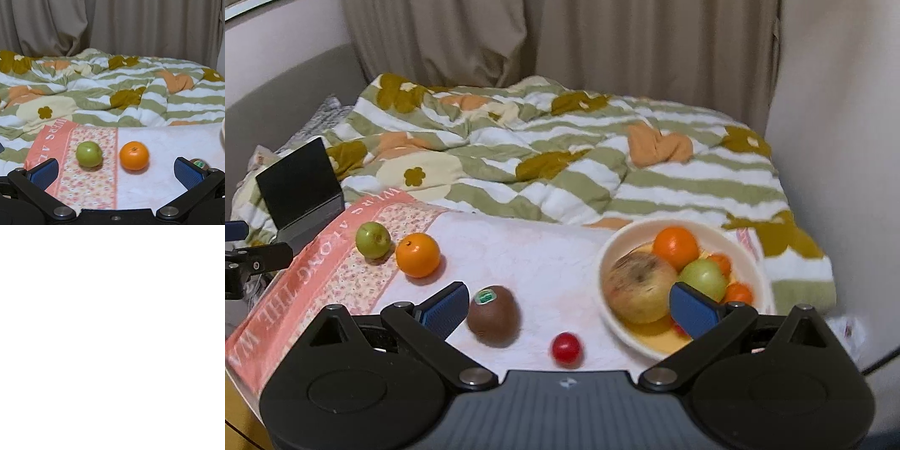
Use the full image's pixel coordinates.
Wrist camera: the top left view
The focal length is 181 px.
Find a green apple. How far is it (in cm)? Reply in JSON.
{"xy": [89, 154], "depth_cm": 33.4}
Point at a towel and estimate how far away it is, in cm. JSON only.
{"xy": [164, 182], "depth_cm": 32.6}
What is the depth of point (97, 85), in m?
0.935
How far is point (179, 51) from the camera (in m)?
1.442
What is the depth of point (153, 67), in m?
1.133
